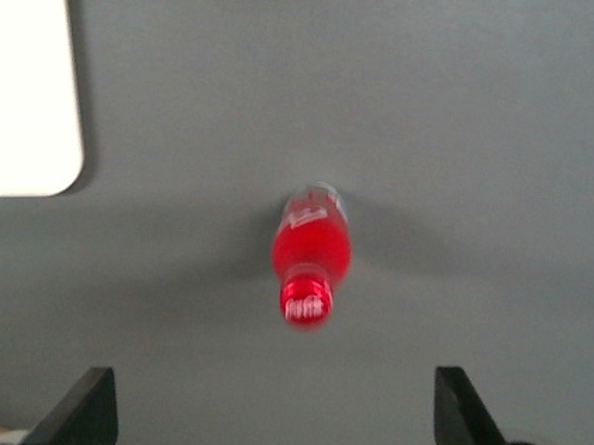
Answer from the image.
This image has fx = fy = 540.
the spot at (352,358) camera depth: 48.1 cm.
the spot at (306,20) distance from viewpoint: 41.5 cm.
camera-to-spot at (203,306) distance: 47.7 cm.
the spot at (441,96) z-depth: 42.2 cm.
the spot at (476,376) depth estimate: 47.8 cm.
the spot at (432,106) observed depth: 42.4 cm.
